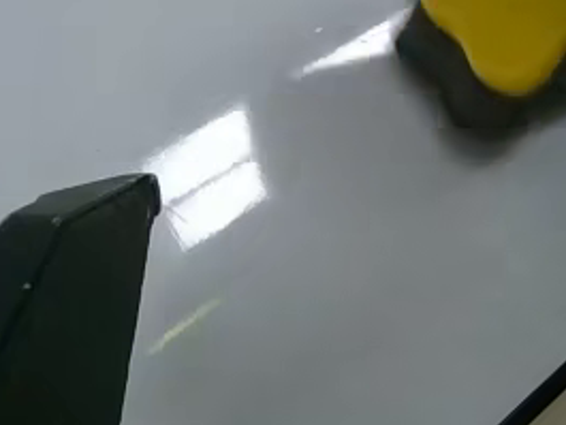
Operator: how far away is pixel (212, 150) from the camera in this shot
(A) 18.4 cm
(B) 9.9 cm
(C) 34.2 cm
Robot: A
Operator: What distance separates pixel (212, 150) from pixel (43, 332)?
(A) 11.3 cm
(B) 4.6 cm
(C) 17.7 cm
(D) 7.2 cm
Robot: A
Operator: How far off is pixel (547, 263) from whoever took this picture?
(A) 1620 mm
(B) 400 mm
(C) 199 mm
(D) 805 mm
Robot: C
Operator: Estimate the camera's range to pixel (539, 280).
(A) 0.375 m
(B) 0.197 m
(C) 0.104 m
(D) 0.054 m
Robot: B
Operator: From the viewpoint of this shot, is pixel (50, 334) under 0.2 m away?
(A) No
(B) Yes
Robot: B
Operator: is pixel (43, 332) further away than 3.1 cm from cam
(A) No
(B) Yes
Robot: B
